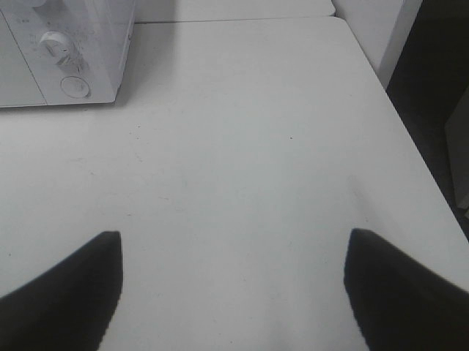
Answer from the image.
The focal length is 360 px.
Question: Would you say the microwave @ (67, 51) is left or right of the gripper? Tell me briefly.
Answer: Pretty sure it's left.

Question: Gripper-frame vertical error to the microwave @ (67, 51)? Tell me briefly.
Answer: You need 3.9 centimetres up.

